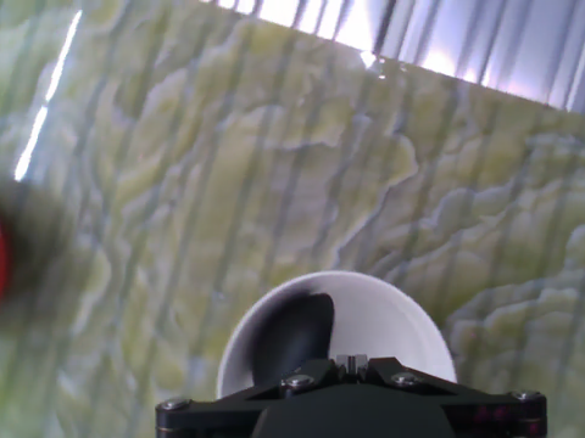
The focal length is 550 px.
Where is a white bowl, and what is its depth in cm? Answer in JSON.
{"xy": [385, 327], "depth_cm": 47.2}
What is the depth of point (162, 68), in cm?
51.9
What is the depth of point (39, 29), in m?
0.527
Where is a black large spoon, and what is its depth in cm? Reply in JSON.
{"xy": [295, 332], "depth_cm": 43.1}
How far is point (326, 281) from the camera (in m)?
0.428
